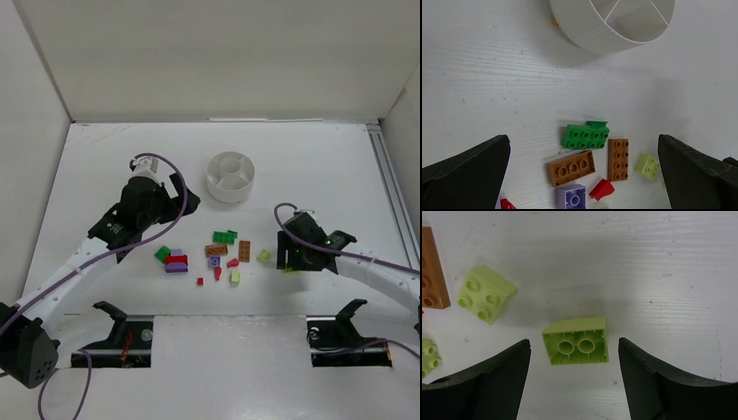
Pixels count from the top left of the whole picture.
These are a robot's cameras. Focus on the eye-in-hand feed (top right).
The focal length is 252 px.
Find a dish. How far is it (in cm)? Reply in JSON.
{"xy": [609, 2], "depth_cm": 27.8}
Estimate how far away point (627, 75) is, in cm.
40.1
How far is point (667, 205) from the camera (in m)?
0.45
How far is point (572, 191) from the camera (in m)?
0.33
